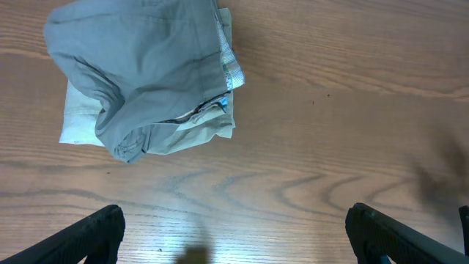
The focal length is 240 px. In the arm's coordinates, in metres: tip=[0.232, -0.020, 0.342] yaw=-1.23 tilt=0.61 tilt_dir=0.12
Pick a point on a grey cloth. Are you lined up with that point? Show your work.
Grey cloth: at (134, 48)
Spot straight below the gripper: (206, 175)
Gap right in the image ~ -0.124 m
Gap up in the image ~ 0.206 m
Image right, in the arm's axes = (cos(yaw), sin(yaw)) = (cos(-1.23), sin(-1.23)) = (0.334, -0.942)
Image up, in the arm's axes = (-sin(yaw), cos(yaw)) = (0.942, 0.334)
Move = gap right * image right + gap up * image up = -0.124 * (0.334, -0.942) + 0.206 * (0.942, 0.334) = (0.153, 0.186) m
Target = tip + move = (0.232, -0.020) + (0.153, 0.186) = (0.385, 0.166) m
Distance to move = sqrt(0.153**2 + 0.186**2) = 0.241 m
Lined up (within 0.02 m)? 0.241 >= 0.02, so no
